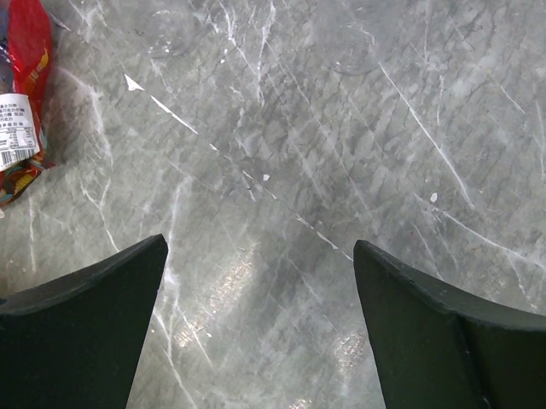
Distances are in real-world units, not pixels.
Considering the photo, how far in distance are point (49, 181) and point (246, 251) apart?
20.3 cm

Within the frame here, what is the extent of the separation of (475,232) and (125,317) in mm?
267

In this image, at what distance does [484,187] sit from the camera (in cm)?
27.4

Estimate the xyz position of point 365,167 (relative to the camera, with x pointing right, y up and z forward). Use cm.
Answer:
(8.0, 3.4, 28.6)

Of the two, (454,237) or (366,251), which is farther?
(454,237)

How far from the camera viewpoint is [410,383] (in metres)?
0.09

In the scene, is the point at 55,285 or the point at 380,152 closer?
the point at 55,285

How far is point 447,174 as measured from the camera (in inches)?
10.96

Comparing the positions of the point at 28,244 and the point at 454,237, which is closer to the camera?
the point at 454,237

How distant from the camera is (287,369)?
27.0cm

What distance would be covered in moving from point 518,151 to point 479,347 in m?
0.28

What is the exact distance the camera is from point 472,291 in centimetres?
26.4

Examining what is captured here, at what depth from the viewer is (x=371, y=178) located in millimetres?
285

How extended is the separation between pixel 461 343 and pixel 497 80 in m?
0.30

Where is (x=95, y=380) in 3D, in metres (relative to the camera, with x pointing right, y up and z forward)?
(-0.050, -0.049, 0.093)

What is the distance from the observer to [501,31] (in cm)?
29.1

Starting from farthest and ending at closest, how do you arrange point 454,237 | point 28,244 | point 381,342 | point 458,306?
point 28,244, point 454,237, point 381,342, point 458,306

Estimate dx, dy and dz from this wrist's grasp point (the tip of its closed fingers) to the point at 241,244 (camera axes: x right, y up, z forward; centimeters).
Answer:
(-2.0, -1.5, 13.9)

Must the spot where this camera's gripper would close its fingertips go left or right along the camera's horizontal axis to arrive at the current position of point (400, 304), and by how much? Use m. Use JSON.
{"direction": "right", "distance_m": 0.043}

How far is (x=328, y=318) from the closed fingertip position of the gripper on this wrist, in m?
0.15

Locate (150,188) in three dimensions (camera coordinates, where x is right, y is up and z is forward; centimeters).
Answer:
(-11.1, 1.6, 30.4)

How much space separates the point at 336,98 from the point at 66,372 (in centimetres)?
27.9

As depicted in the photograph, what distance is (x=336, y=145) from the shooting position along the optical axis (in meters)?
0.29

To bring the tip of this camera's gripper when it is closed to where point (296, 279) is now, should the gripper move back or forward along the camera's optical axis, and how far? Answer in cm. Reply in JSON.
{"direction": "forward", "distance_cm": 13.0}

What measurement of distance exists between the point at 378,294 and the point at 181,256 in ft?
0.70

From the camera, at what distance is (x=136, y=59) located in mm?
325

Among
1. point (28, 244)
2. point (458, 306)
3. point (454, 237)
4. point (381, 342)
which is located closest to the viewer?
point (458, 306)
